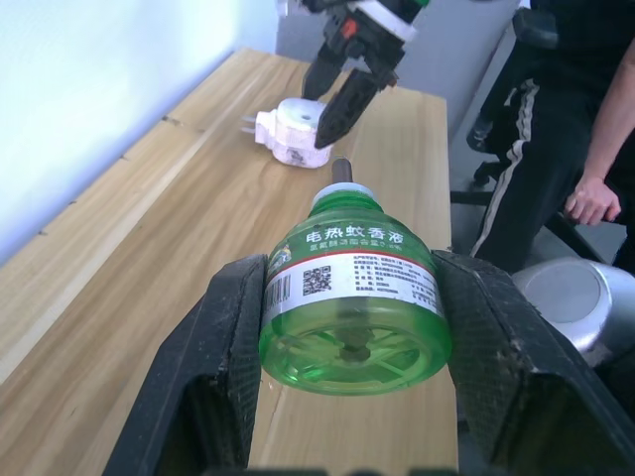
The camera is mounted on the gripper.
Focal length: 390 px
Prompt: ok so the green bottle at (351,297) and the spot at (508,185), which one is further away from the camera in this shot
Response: Probably the spot at (508,185).

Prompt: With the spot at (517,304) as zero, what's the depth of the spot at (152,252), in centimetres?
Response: Around 19.1 cm deeper.

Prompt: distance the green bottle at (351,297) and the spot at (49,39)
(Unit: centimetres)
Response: Close to 27.7 cm.

